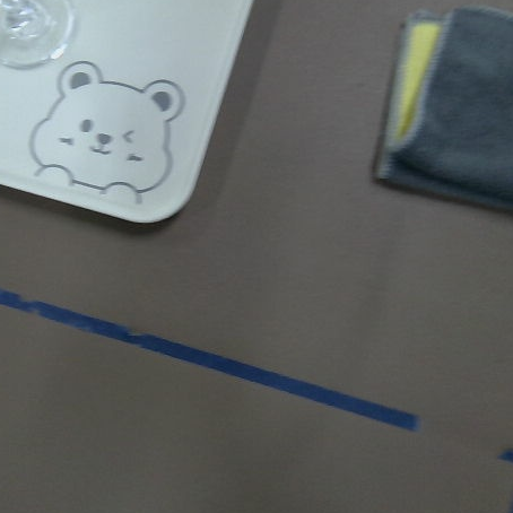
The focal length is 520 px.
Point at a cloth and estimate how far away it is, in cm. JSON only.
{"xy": [496, 111], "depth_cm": 33.7}
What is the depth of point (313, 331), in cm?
34.1
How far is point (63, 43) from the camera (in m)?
0.380
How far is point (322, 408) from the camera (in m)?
0.334
